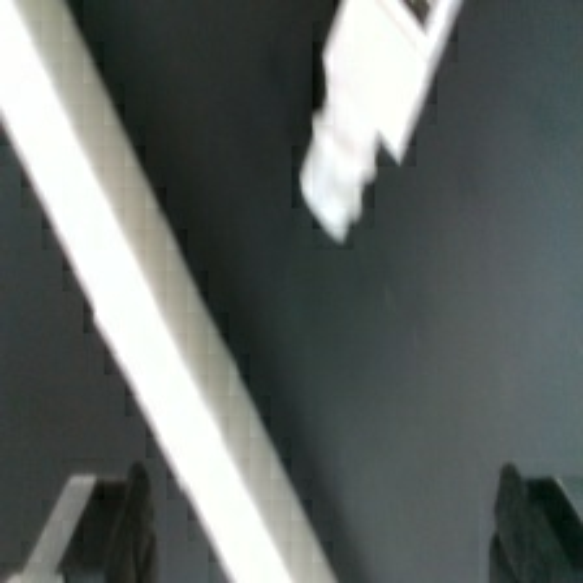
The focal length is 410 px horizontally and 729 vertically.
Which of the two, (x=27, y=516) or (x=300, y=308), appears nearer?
(x=300, y=308)

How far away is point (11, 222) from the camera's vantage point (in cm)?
17.9

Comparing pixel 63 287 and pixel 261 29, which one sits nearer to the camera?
pixel 261 29

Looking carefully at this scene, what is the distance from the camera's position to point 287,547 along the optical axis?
17.5 centimetres

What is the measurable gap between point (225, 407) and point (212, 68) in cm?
7.7

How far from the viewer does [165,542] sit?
202 millimetres

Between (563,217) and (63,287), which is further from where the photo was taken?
(63,287)

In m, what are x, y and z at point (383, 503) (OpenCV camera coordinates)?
(0.040, 0.056, 0.189)

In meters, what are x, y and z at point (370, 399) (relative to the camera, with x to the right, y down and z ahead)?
(0.033, 0.028, 0.181)

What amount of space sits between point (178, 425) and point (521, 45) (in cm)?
15.3

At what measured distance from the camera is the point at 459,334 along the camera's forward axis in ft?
0.567

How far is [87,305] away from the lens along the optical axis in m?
0.184

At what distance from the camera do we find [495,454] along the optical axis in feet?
0.590

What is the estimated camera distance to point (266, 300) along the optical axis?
0.177 metres

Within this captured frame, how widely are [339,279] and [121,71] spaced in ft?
0.329

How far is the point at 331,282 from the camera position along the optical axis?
17.3 cm

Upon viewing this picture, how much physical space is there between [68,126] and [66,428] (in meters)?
0.089

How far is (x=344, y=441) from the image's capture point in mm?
185

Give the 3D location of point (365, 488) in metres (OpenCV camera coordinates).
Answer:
(0.032, 0.052, 0.188)

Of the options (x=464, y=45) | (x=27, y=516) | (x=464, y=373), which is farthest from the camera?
(x=27, y=516)

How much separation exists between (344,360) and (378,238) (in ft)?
0.110

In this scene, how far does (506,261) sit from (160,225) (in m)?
0.142

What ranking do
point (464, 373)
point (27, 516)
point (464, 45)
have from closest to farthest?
point (464, 45), point (464, 373), point (27, 516)
